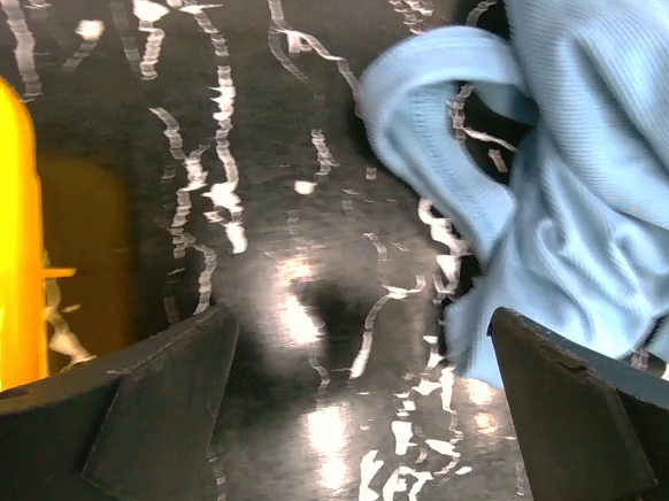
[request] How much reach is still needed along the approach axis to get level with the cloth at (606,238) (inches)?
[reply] Around 1.6 in.
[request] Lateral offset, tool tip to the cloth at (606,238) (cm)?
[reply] Right 9.6 cm.
